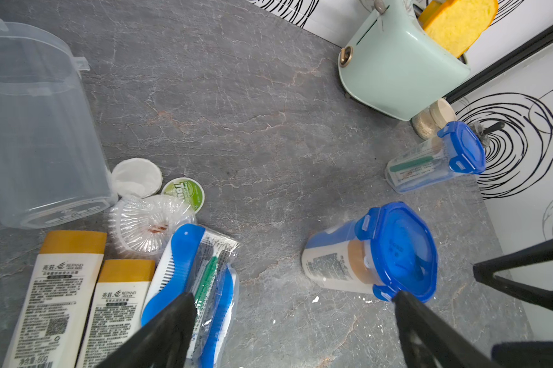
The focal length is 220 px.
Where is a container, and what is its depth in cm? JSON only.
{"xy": [373, 255], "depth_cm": 18.7}
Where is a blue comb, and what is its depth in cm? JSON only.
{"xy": [187, 237], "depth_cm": 22.7}
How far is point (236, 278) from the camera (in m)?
0.249
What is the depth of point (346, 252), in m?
0.219
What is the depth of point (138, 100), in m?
0.271
